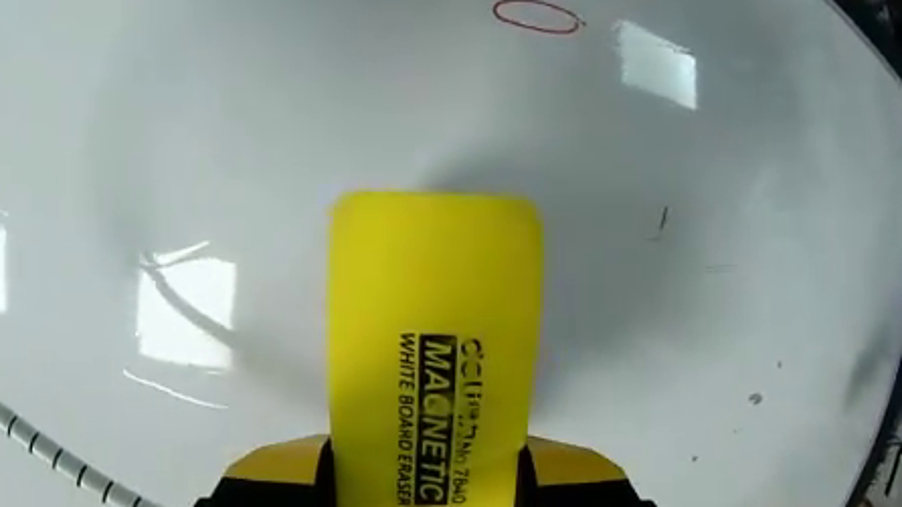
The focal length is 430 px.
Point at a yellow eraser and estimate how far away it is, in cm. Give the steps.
Location: (435, 273)
Edge pixels: (330, 389), (530, 389)
Span in the image = 530 − 330 = 200 px
Real span ≈ 4.4 cm
Distance = focal length × real span / span in the image = 430 × 4.4 / 200 = 9.5 cm
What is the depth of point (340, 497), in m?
0.087
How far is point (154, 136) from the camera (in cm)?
15.3
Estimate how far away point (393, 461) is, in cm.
8.7
